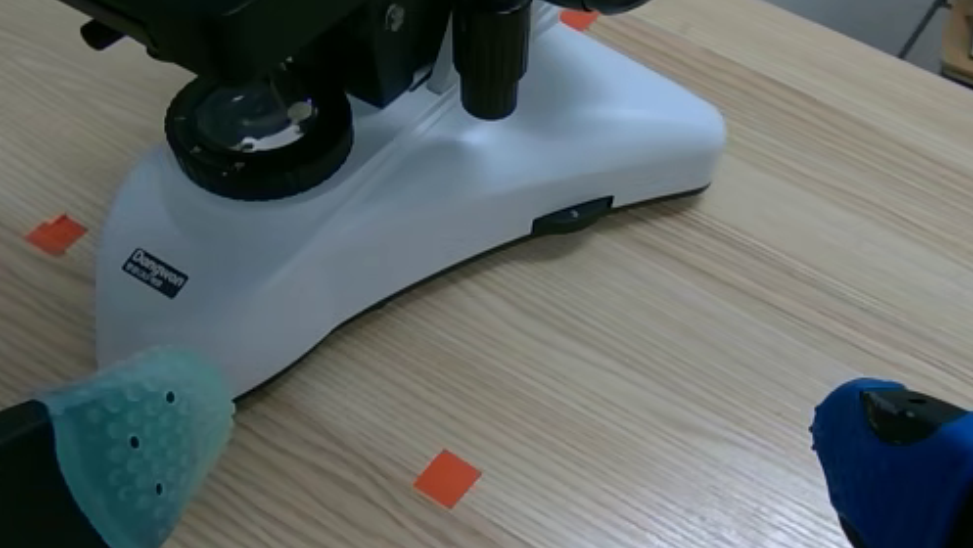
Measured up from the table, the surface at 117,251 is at 5.7 cm.
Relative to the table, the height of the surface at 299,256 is 6.4 cm.
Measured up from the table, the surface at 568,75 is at 6.0 cm.
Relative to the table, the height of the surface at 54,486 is 20.0 cm.
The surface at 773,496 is 0.0 cm above the table.
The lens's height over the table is 28.4 cm.
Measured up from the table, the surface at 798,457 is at 0.0 cm.
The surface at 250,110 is 9.0 cm above the table.
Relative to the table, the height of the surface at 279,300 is 5.3 cm.
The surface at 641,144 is 4.4 cm above the table.
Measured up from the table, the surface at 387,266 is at 3.6 cm.
